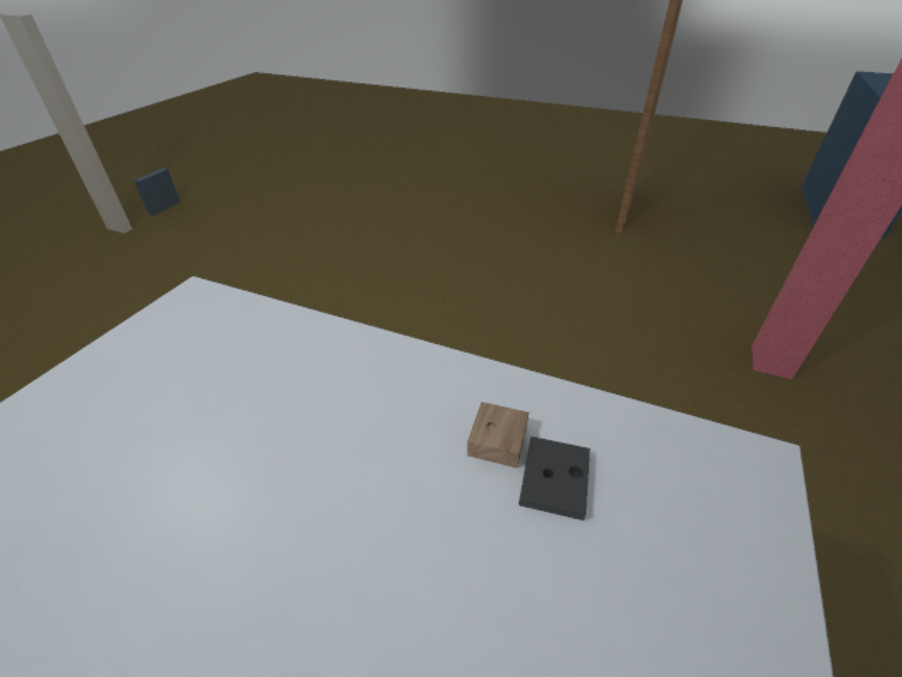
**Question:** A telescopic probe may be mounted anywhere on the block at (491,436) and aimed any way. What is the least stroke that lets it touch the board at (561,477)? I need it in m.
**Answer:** 0.007

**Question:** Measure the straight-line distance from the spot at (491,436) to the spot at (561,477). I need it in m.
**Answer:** 0.090

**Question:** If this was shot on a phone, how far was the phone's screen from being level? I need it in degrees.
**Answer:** 50

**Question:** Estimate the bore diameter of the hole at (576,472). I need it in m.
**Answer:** 0.016

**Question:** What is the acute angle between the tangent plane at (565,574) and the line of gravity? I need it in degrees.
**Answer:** 90

